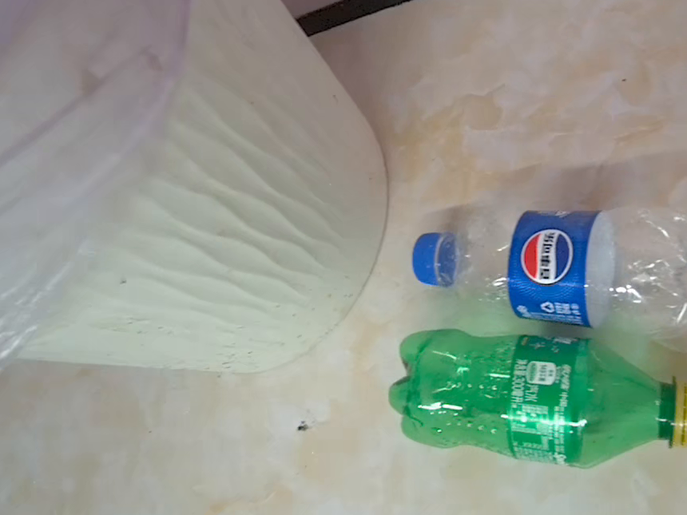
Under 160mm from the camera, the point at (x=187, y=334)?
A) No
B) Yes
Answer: A
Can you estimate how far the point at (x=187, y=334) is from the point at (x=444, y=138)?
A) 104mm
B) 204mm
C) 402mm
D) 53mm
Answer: B
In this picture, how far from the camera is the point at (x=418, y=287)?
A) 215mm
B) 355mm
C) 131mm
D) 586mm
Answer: B
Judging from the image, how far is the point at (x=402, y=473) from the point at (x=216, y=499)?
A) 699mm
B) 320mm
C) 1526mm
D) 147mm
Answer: D
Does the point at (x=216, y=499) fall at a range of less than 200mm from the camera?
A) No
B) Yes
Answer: A
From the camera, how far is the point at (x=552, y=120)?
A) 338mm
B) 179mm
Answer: A
